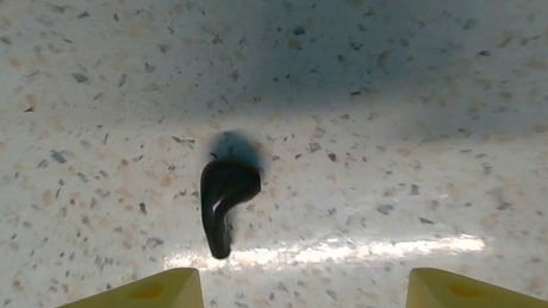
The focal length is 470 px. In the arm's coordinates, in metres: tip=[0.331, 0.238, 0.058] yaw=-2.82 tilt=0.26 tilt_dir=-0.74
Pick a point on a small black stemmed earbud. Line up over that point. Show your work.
Small black stemmed earbud: at (225, 201)
Going straight down, the gripper lands at: (322, 207)
Error right in the picture ≈ -0.025 m
Error up in the picture ≈ 0.005 m
Picture right, in the arm's axes = (cos(yaw), sin(yaw)) = (cos(-2.82), sin(-2.82)) = (-0.949, -0.316)
Picture up, in the arm's axes = (-sin(yaw), cos(yaw)) = (0.316, -0.949)
Move = error right * picture right + error up * picture up = -0.025 * (-0.949, -0.316) + 0.005 * (0.316, -0.949) = (0.025, 0.003) m
Goal = tip + move = (0.331, 0.238) + (0.025, 0.003) = (0.356, 0.241) m
Length of the move = sqrt(0.025^2 + 0.003^2) = 0.025 m
Lined up before the move (within 0.02 m)? 0.025 >= 0.02, so no
